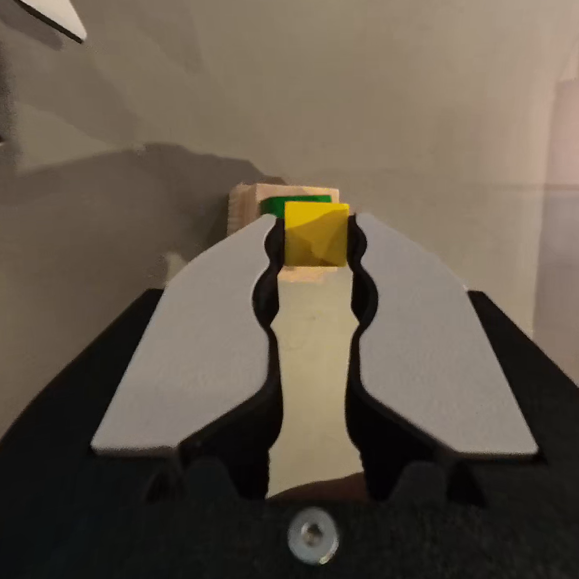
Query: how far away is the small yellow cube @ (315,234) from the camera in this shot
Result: Estimated at 12.8 cm.
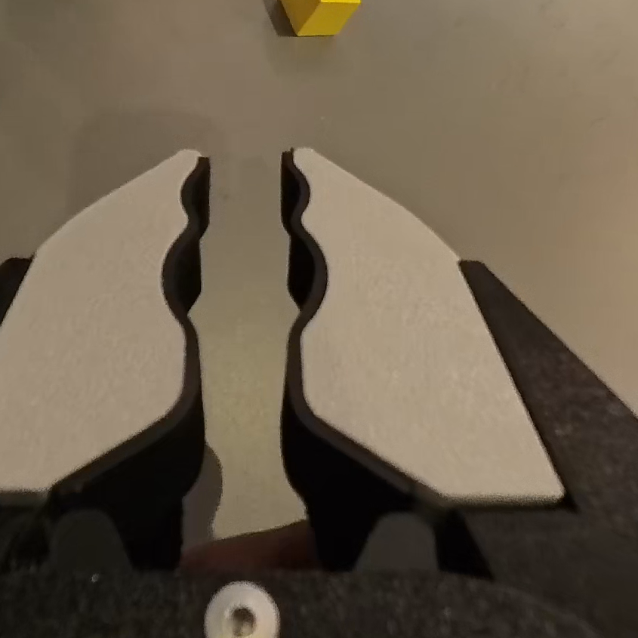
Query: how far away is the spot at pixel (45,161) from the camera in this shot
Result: Estimated at 16.1 cm.
